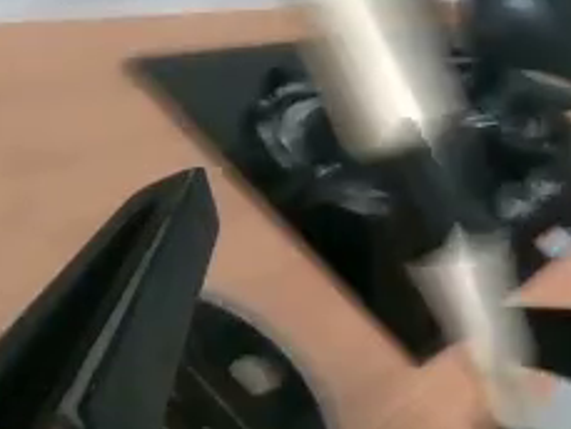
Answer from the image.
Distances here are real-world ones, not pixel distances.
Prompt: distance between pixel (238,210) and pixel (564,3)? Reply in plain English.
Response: I'd say 535 mm.

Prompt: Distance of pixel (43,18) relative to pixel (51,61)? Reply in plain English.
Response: About 58 mm apart.

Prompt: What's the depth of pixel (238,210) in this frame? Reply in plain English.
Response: I'd estimate 665 mm.

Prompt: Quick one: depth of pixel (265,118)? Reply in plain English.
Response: Pixel (265,118) sits about 773 mm away.

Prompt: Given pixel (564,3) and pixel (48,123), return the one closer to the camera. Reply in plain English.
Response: The nearer one is pixel (48,123).

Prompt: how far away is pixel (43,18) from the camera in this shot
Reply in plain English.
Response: Depth: 738 mm.

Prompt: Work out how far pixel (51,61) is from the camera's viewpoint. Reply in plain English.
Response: 700 mm, roughly.

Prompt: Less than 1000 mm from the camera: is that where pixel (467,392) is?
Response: Yes

